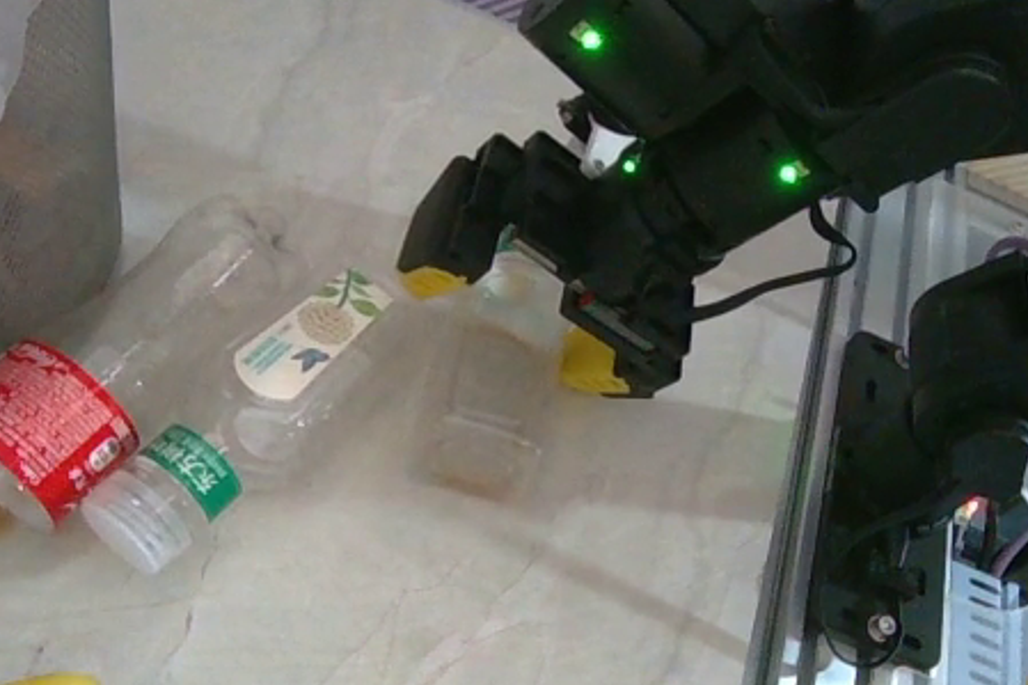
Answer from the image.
Q1. The green-capped bottle seen at (259, 379) length?
A1. around 155 millimeters

Q2. how far between the red-labelled bottle seen at (33, 436) and the green-capped bottle seen at (259, 379)
A2. around 84 millimeters

